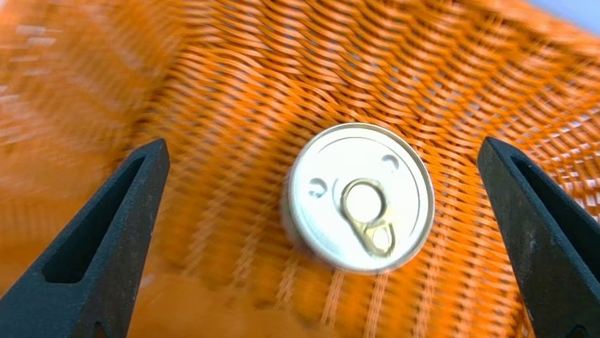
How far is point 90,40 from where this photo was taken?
0.173 m

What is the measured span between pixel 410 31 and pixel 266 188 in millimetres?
105

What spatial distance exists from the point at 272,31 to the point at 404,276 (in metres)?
0.146

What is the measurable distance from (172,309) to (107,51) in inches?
4.45

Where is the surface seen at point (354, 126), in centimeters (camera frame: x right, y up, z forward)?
(2.4, 1.9, 19.6)

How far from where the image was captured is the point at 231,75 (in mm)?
235

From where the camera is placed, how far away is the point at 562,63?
0.201 metres

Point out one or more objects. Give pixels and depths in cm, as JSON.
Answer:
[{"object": "round tin can", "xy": [360, 198], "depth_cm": 19.0}]

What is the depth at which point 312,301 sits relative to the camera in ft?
0.694

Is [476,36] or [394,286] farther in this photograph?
[394,286]

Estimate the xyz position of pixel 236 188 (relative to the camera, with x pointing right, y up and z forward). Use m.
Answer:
(-0.033, -0.010, 0.219)

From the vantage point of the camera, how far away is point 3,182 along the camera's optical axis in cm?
14.5

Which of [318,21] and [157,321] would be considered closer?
[157,321]

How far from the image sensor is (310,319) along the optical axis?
0.207 metres

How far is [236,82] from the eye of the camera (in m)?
0.235

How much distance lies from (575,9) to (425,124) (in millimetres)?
198

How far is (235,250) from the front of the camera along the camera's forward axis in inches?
8.28

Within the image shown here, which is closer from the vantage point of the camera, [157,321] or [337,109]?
[157,321]
